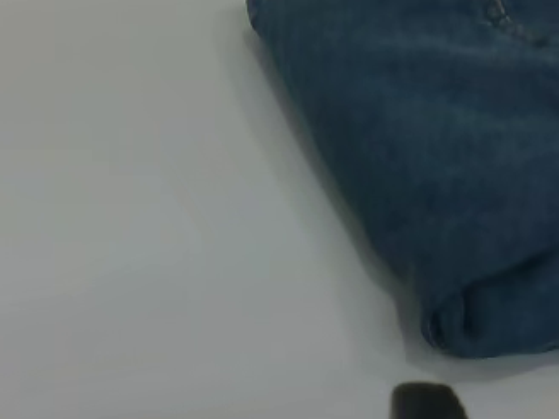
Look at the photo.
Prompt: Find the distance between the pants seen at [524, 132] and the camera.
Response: 51.7 cm.

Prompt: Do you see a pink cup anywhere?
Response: No.

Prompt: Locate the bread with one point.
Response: Not in frame.

